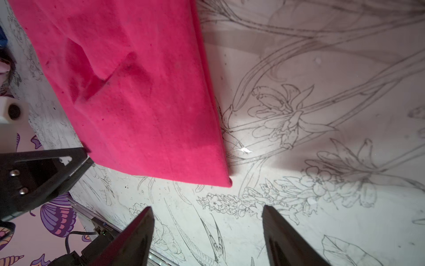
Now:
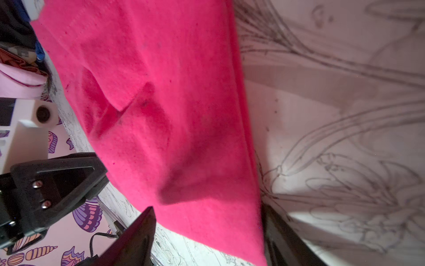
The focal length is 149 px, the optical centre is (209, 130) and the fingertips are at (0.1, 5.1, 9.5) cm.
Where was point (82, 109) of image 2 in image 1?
[66, 81]
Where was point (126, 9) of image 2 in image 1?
out of view
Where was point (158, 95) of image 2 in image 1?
[140, 59]
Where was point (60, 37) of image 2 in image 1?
[49, 10]
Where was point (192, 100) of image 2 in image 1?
[167, 53]
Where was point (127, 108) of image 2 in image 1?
[114, 75]
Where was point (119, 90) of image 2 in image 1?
[105, 59]
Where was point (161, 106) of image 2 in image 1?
[143, 67]
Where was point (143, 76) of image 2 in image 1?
[126, 47]
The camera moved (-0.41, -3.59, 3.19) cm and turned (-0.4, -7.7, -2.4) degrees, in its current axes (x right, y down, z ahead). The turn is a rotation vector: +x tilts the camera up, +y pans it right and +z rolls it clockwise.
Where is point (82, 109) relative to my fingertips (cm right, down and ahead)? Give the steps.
Match in image 1: (66, 81)
Lens distortion: small, but non-square pixels can throw off triangulation
Depth by eye: about 13.7 cm
Right of the camera = (x - centre x) * depth / focal length = (82 - 209) * 13.7 / 149 = -11.7 cm
Down from the camera = (y - centre y) * depth / focal length = (109 - 130) * 13.7 / 149 = -1.9 cm
From the fingertips = (right, down, depth) - fingertips = (-11.7, -1.9, 13.7) - (0.1, 5.1, 9.5) = (-11.8, -7.0, 4.2) cm
Between the fingers? no
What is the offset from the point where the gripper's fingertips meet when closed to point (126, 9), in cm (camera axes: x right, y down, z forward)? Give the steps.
Match in image 1: out of view, so can't triangulate
Depth by eye: about 8.0 cm
Right of the camera: about -4.4 cm
Down from the camera: about -6.1 cm
From the fingertips = (right, down, depth) - fingertips = (-4.4, -6.1, 8.0) - (0.1, 5.1, 9.5) = (-4.5, -11.2, -1.5) cm
Between the fingers? no
